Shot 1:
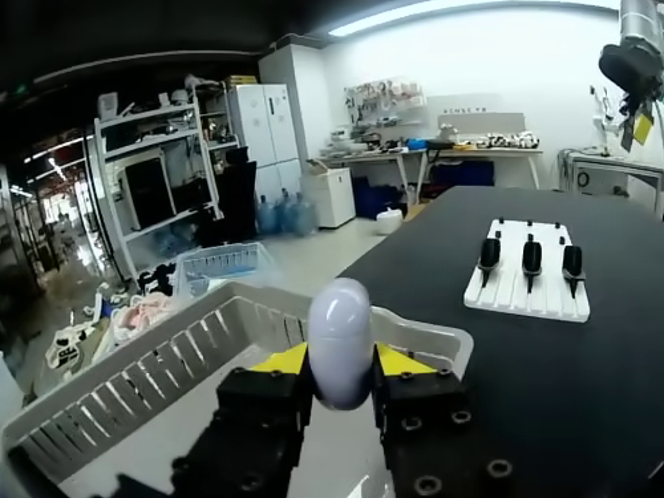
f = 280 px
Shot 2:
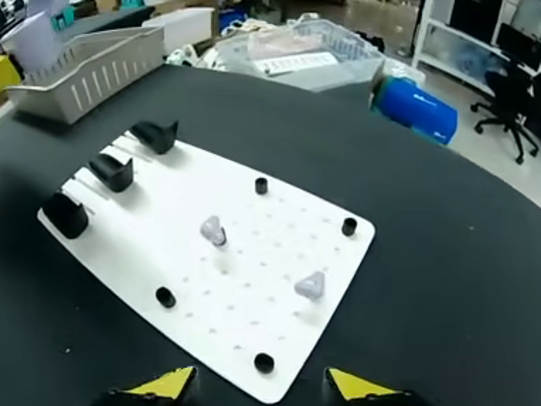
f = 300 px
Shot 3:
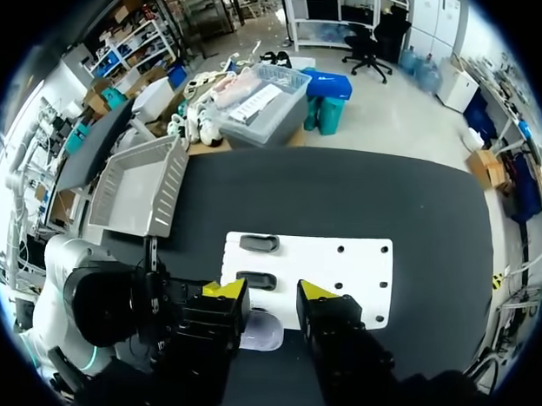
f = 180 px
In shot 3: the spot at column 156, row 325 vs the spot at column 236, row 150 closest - the spot at column 156, row 325
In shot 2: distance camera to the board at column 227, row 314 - 0.6 ft
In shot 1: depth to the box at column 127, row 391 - 0.6 ft
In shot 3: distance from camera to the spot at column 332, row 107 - 3.4 ft
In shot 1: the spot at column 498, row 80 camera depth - 7.5 ft
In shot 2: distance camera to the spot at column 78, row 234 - 0.7 ft
